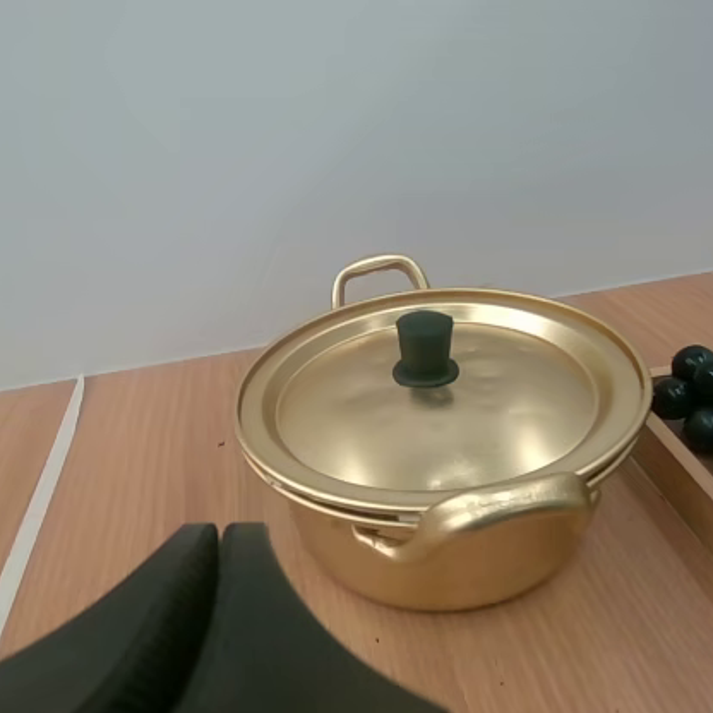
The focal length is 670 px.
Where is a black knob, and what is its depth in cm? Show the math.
Position in the image: (427, 347)
Edge pixels: (425, 311), (425, 388)
Apparent span = 388 - 311 = 77 px
Real span: about 3.2 cm
Distance from the camera = focal length * real span / apparent span = 670 * 3.2 / 77 = 27.8 cm
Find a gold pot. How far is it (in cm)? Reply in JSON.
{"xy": [444, 449], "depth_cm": 24.5}
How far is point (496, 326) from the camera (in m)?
0.325
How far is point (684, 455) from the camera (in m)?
0.294
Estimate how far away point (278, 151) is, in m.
0.424
